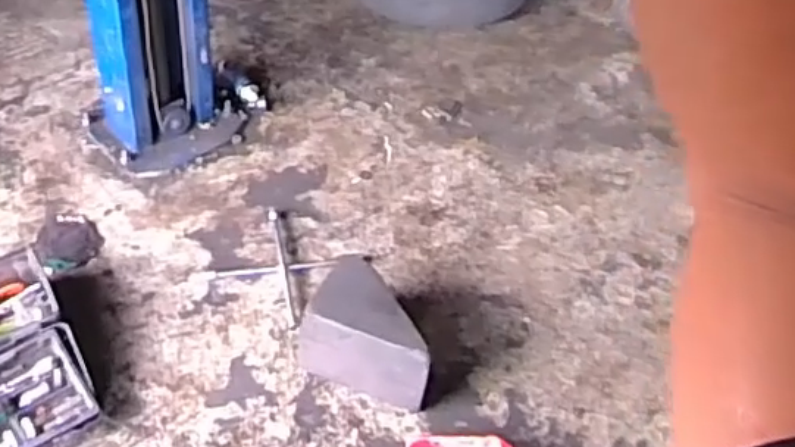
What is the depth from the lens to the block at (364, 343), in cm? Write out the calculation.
Opposite edges: (302, 315), (430, 369)
True span parallel to the image plane ≈ 29.0 cm
Span in pixels = sqrt((430 - 302)^2 + (369 - 315)^2) = 139 px
Focal length ≈ 830 px
Distance = focal length * true span / span in pixels = 830 * 29.0 / 139 = 173.2 cm
